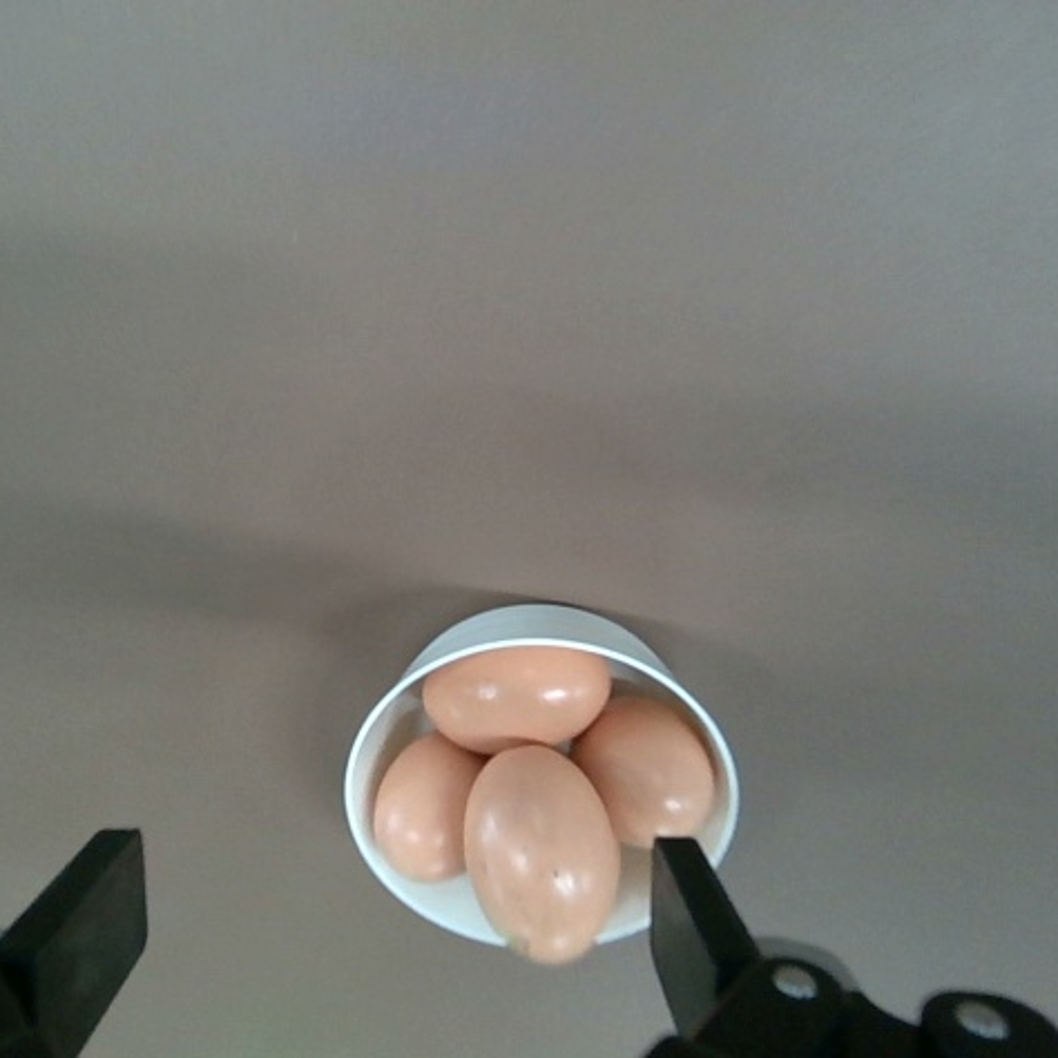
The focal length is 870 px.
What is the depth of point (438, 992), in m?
0.356
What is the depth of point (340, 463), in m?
0.268
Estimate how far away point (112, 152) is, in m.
0.238
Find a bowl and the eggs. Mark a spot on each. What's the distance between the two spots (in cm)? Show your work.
Bowl: pixel (534, 623), depth ≈ 25.9 cm
Eggs: pixel (539, 844), depth ≈ 23.7 cm
Difference in the image plane ≈ 5.9 cm
Depth difference = 25.9 - 23.7 = 2.2 cm
Distance = √(difference in the image plane² + depth difference²) = √(5.9² + 2.2²) = 6.3 cm
